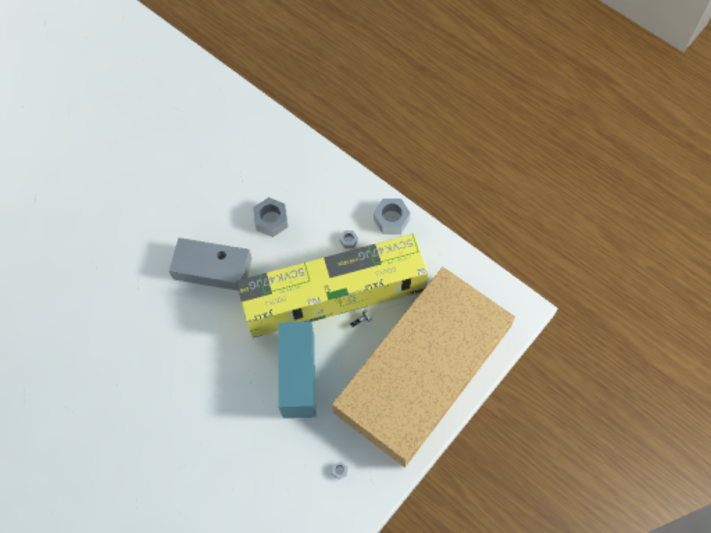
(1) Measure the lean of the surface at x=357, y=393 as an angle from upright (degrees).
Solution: around 90 deg
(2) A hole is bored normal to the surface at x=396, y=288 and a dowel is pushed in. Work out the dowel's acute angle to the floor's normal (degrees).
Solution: around 89 deg
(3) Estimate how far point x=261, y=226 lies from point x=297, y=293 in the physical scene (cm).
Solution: around 12cm
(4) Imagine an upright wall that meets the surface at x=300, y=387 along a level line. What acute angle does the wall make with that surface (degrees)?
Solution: around 90 deg
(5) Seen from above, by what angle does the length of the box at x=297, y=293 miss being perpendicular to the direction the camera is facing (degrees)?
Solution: around 16 deg
